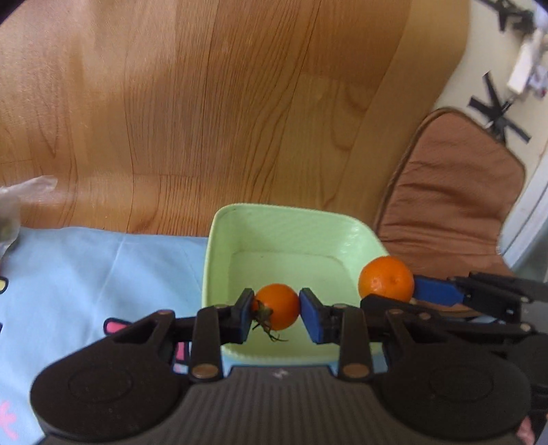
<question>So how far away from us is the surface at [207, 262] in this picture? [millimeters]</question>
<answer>Approx. 186 mm.</answer>
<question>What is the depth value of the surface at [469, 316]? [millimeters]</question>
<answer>Approx. 248 mm.</answer>
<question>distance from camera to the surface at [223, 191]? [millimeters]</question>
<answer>Approx. 307 mm.</answer>
